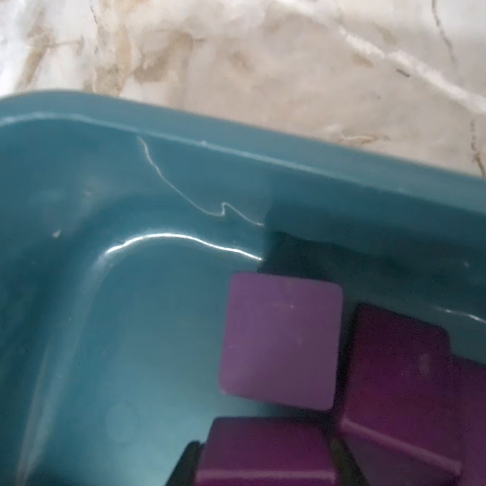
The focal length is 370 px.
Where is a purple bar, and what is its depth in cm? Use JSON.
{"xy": [279, 356], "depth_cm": 9.3}
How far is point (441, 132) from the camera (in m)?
0.125
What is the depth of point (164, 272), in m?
0.130
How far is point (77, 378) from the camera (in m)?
0.130
